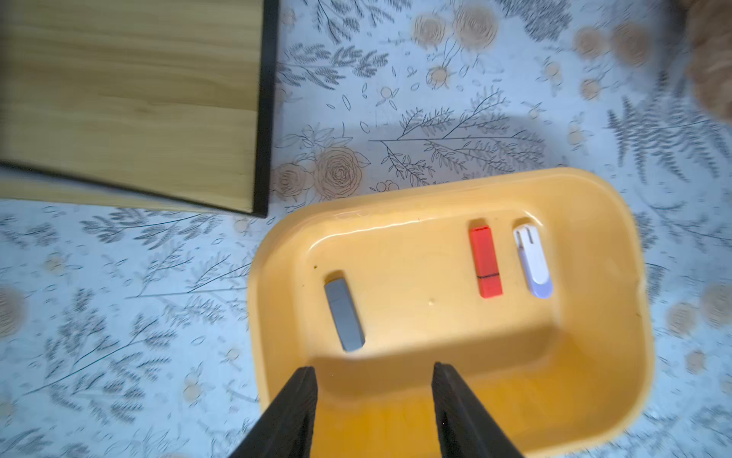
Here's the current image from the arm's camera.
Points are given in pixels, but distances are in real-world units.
The distance from point <453, 318> to point <254, 398> is 0.174m.
Going straight from point <136, 295> to point <270, 360> covers 0.136m.
The distance from the camera to point <493, 107> is 0.221m.
Straight-line distance, point <493, 107> to point <417, 38>: 0.085m.
Comparing how far point <270, 360> and point <453, 318> are from the camera, the nearer is point <270, 360>.
